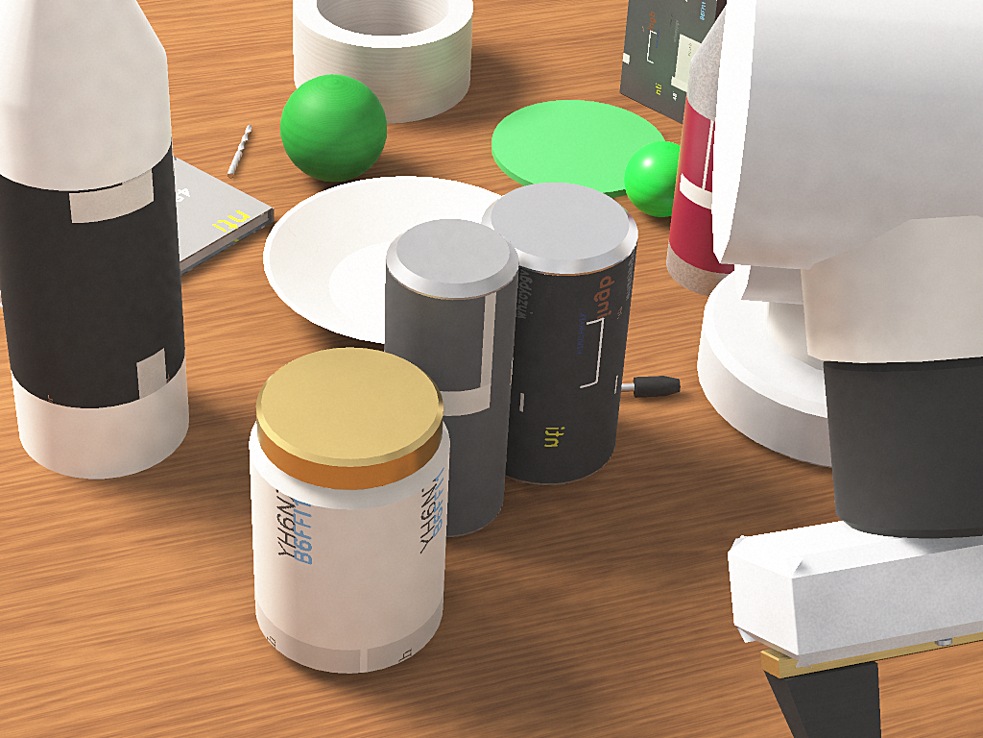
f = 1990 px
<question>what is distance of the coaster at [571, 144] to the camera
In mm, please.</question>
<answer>1101 millimetres</answer>
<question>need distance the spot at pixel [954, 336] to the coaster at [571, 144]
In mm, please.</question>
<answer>585 millimetres</answer>
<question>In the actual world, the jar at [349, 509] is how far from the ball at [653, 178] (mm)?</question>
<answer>364 millimetres</answer>
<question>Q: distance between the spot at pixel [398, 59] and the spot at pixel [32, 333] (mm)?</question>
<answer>338 millimetres</answer>
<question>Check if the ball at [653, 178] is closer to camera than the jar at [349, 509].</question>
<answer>nope</answer>
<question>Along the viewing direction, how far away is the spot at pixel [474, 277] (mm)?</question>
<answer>773 millimetres</answer>
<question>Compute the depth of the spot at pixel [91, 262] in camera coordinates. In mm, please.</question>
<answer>801 millimetres</answer>
